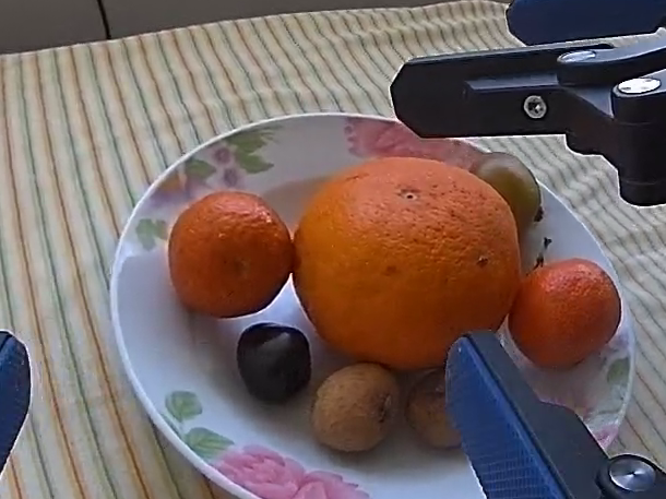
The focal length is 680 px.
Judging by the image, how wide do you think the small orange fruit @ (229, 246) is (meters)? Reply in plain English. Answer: Measured across, the small orange fruit @ (229, 246) comes to 0.037 meters.
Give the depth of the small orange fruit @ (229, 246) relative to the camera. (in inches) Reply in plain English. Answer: From the viewpoint of this photo, the small orange fruit @ (229, 246) is 7.7 inches away.
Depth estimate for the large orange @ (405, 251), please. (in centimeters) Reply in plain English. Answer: The range from the camera to the large orange @ (405, 251) is 18.3 centimeters.
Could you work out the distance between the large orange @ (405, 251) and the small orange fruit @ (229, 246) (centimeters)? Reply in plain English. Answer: Measured in 3D, the distance from the large orange @ (405, 251) to the small orange fruit @ (229, 246) is 5.1 centimeters.
